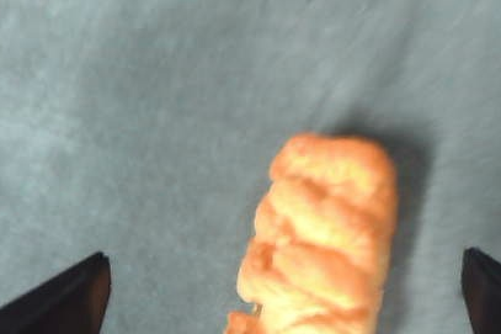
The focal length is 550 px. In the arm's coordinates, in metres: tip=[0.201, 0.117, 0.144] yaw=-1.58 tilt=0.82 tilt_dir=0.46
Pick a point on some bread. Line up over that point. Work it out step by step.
Bread: pixel (316, 266)
Where the gripper would land: (416, 298)
Offset right in the picture ≈ -0.026 m
Offset up in the picture ≈ 0.009 m
Picture right, in the arm's axes = (cos(yaw), sin(yaw)) = (cos(-1.58), sin(-1.58)) = (-0.009, -1.000)
Picture up, in the arm's axes = (-sin(yaw), cos(yaw)) = (1.000, -0.009)
Move = offset right × picture right + offset up × picture up = -0.026 × (-0.009, -1.000) + 0.009 × (1.000, -0.009) = (0.009, 0.026) m
Target = tip + move = (0.201, 0.117) + (0.009, 0.026) = (0.210, 0.143) m
Length of the move = √(0.009² + 0.026²) = 0.028 m
Lined up to begin with (within 0.02 m)? 0.028 ≥ 0.02, so no
